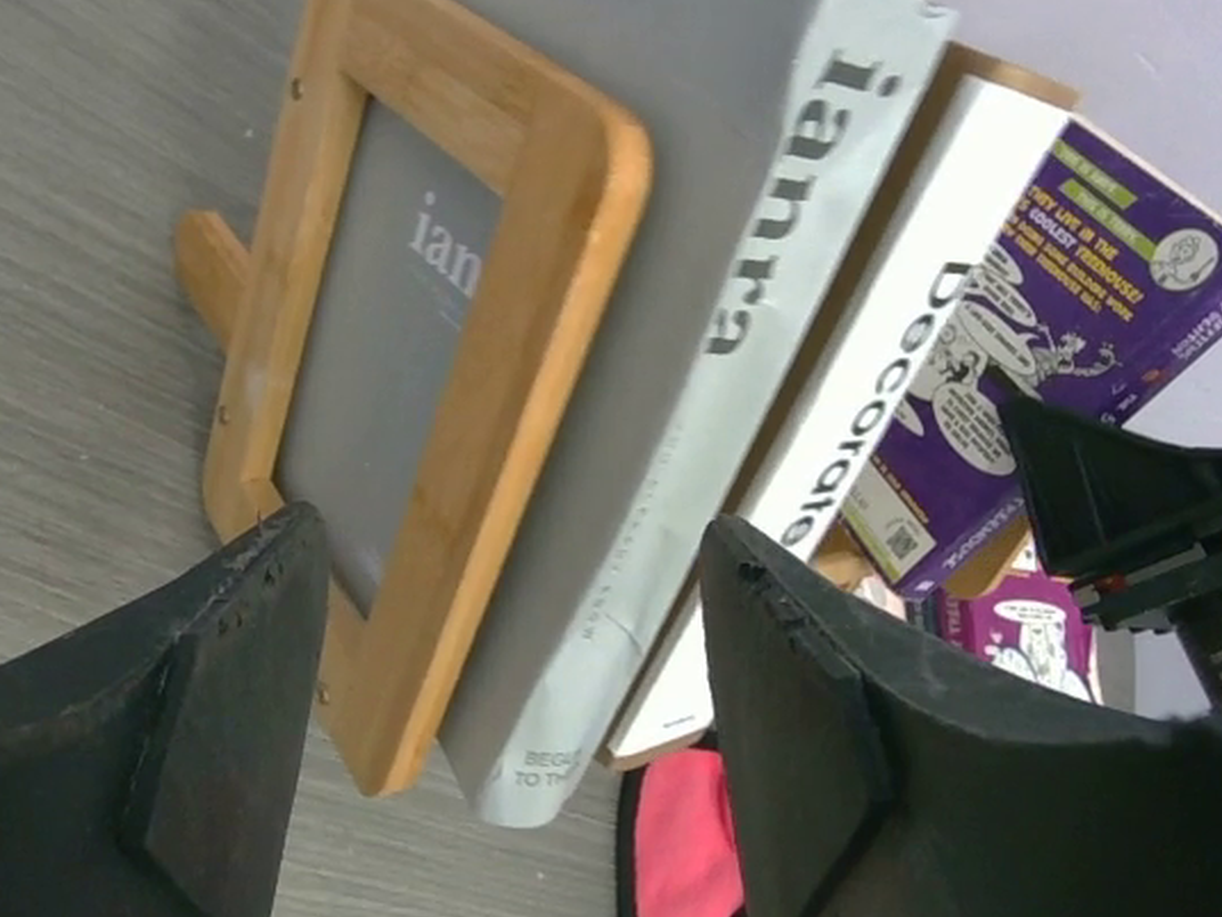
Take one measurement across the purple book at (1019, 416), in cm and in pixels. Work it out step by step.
True span ≈ 19.5 cm
Edges: (896, 587), (1182, 194)
Span in the image = √((1182 − 896)² + (587 − 194)²) = 486 px
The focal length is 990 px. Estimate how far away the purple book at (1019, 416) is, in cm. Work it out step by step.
Distance = focal length × true span / span in the image = 990 × 19.5 / 486 = 39.7 cm
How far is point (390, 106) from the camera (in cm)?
25.0
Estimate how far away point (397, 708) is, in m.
0.26
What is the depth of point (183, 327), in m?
0.38
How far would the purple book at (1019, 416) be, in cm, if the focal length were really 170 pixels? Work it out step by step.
Distance = focal length × true span / span in the image = 170 × 19.5 / 486 = 6.8 cm
